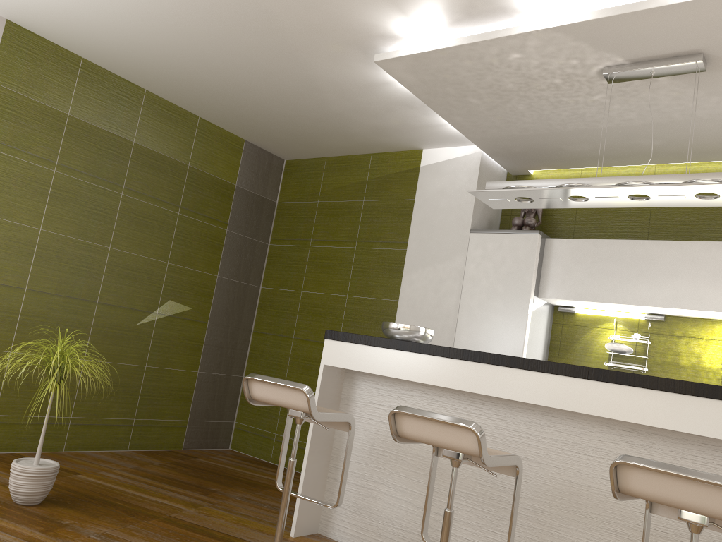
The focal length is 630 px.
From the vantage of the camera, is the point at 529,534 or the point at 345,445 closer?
the point at 529,534

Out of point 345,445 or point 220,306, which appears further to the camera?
point 220,306

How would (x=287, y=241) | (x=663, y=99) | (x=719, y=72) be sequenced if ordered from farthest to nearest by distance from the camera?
(x=287, y=241), (x=663, y=99), (x=719, y=72)

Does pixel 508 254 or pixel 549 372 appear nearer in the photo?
pixel 549 372

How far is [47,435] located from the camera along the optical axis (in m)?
4.36

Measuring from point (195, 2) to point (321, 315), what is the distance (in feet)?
9.01

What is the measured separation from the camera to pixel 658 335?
13.8 feet

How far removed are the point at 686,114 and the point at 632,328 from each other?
4.87 feet

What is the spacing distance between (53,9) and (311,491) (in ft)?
10.6

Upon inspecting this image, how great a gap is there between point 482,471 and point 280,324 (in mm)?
2945

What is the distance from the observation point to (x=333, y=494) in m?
3.53

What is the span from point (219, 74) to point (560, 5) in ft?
7.79

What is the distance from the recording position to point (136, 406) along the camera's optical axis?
4.90 m

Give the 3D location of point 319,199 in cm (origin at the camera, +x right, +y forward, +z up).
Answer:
(-37, 567, 65)

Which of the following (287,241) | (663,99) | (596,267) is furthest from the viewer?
(287,241)

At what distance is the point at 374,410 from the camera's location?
3490 mm

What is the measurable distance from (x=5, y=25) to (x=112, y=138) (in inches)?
38.0

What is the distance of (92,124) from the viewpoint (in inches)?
177

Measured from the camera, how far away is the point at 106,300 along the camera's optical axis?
4656 mm

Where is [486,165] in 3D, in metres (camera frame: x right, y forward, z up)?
(0.97, 4.83, 0.81)

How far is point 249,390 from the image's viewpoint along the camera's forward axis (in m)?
2.95

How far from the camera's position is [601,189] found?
2.98m

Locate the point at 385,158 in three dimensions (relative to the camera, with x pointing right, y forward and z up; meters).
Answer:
(0.21, 5.31, 0.96)
